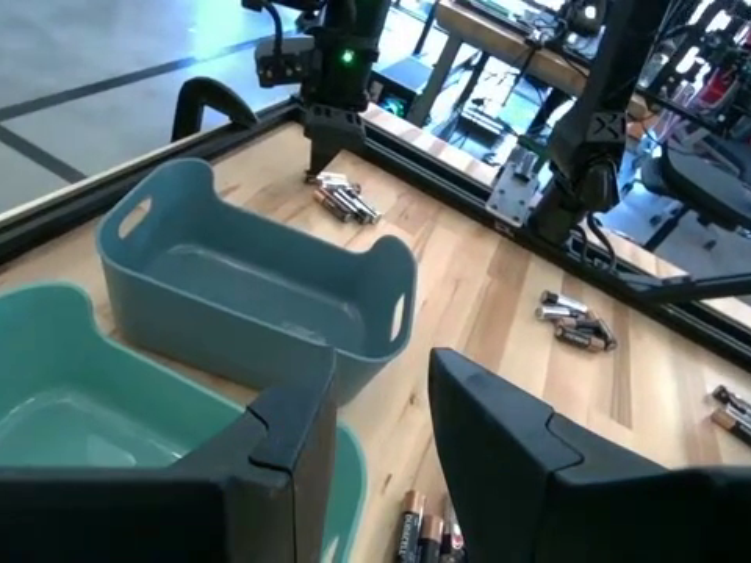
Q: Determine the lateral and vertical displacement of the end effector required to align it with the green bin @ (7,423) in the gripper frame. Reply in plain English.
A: Just 0.196 meters left and 0.112 meters down.
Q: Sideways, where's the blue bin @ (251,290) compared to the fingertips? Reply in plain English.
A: My estimate is 0.085 meters left.
